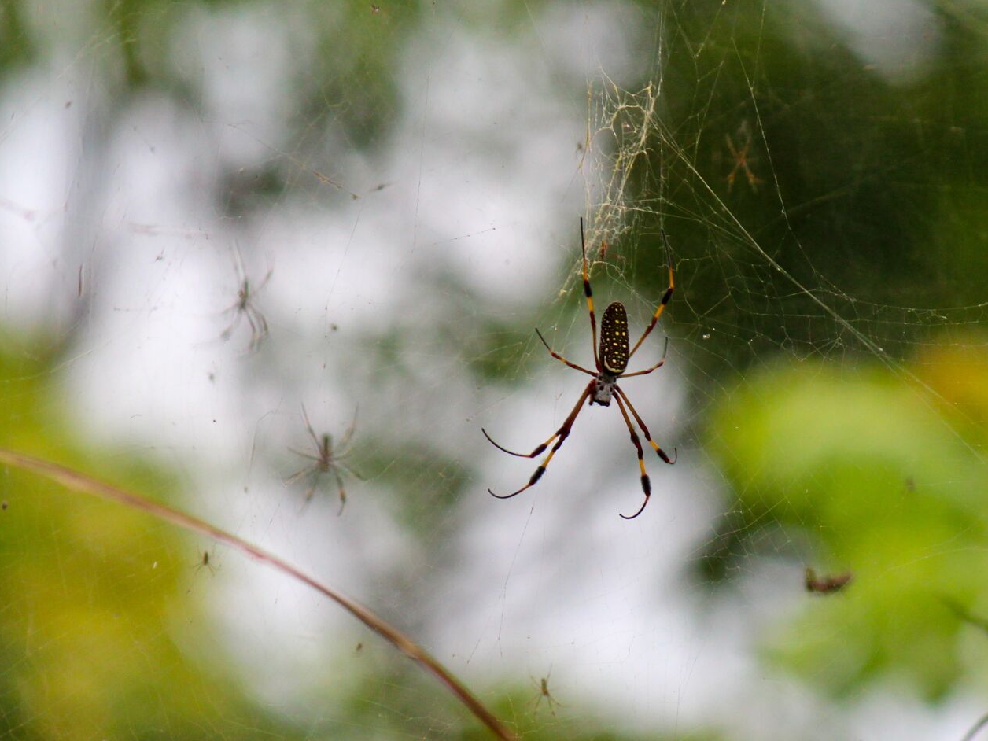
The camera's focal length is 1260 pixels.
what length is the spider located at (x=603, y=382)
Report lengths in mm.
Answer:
Approximately 95 mm
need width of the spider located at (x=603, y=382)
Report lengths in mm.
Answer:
Approximately 56 mm
